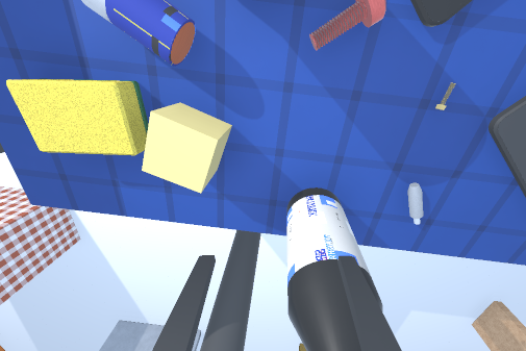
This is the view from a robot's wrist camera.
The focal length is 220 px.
Would you say the block @ x=184, y=146 is left or right of the gripper? Format: JSON
Answer: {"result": "left"}
What lateral correction lines the TCP up with the sponge @ x=82, y=115 in cm? Format: JSON Count right as positive.
Answer: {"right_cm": -15.1}
tool tip to the bolt @ x=360, y=10, distance please
Give it in cm. Format: JSON
Answer: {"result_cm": 16.2}
Which way is the plug @ x=416, y=202 from the fingertips, left or right, and how far in cm? Format: JSON Positive means right.
Answer: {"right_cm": 13.5}
Gripper needs to go left or right to reach the bolt @ x=445, y=98? Format: JSON
Answer: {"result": "right"}
which closer to fingertip, the bottle @ x=328, y=310 or the point at x=439, y=54
Format: JSON
Answer: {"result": "bottle @ x=328, y=310"}
Is the robot's tool lined up with the point at x=309, y=165, allowing 2 centimetres of error? Format: JSON
Answer: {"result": false}
